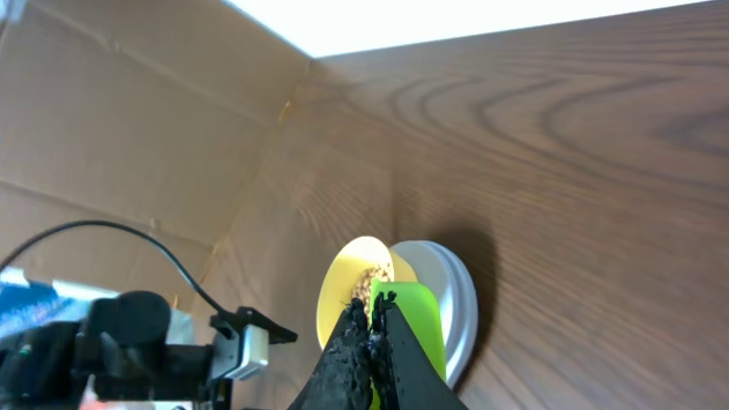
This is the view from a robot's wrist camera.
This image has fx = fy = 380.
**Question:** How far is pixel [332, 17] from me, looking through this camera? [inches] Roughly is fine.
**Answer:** around 27 in

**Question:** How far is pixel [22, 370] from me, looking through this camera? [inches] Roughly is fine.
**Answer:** around 13 in

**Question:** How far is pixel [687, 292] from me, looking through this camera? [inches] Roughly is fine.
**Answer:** around 9 in

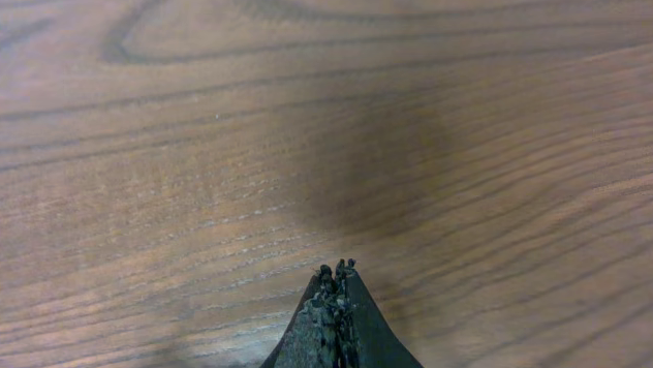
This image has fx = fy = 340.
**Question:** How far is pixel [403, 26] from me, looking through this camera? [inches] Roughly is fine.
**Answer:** around 8 in

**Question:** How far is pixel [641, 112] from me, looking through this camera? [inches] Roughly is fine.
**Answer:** around 7 in

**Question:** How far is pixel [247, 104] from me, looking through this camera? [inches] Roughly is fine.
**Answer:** around 7 in

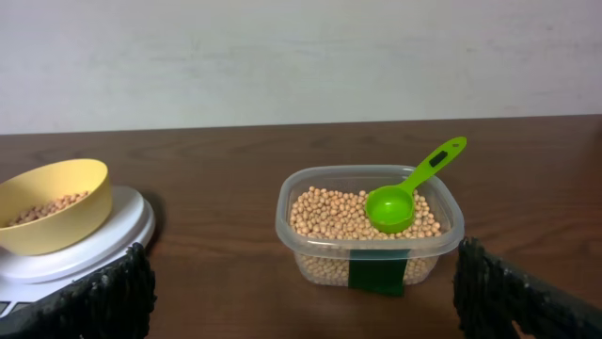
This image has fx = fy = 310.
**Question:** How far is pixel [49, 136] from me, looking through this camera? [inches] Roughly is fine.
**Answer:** around 26 in

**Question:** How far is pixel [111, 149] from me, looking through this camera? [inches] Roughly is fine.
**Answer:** around 23 in

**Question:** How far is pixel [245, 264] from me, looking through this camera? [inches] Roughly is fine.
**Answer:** around 12 in

